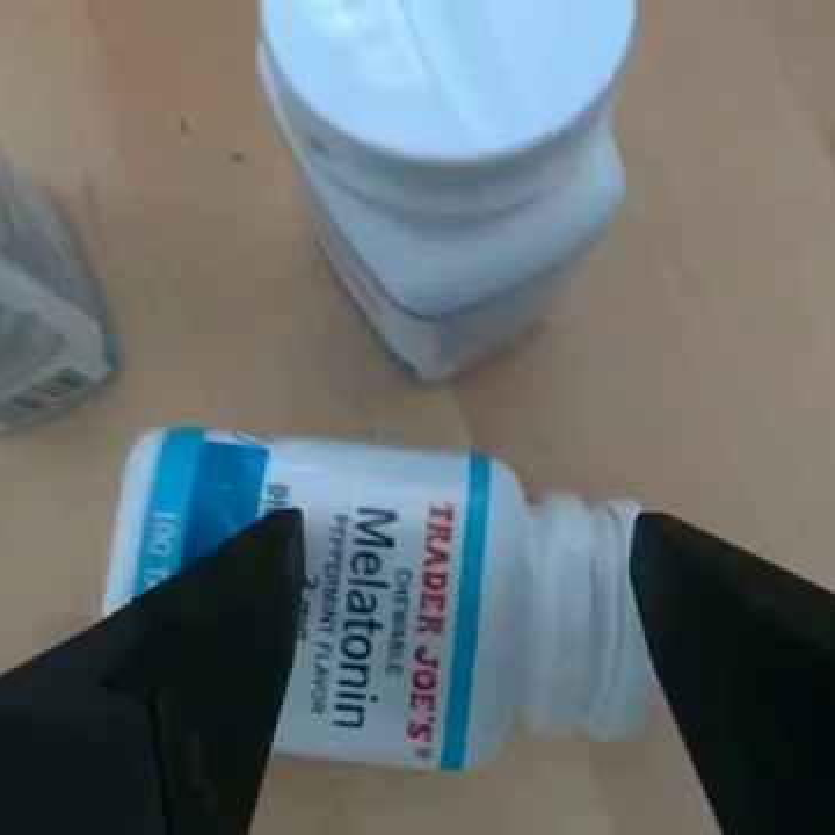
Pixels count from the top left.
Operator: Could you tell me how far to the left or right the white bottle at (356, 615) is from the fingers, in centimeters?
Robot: left by 1.7
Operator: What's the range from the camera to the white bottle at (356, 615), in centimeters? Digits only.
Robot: 10.6
